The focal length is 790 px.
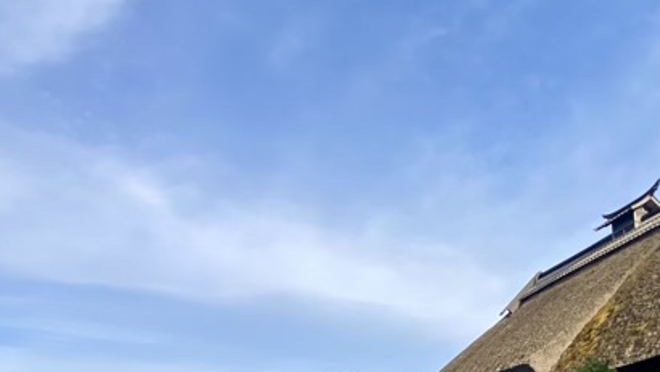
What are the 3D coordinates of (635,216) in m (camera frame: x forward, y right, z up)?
(31.15, 12.47, -1.21)

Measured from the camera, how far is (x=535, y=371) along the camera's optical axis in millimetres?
22401

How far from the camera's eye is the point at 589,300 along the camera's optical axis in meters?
24.3

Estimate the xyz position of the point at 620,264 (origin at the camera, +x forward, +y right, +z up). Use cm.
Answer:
(2636, 1007, -270)

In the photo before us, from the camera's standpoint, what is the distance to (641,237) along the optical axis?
28238 millimetres

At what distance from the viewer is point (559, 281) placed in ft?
110

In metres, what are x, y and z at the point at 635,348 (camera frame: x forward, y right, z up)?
(18.63, 7.55, -4.01)

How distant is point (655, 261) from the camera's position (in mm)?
23327

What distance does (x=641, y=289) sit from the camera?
2203cm

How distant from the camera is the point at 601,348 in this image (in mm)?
20580

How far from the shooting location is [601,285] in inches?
996

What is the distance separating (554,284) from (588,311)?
34.0ft

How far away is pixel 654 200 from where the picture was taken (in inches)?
1233
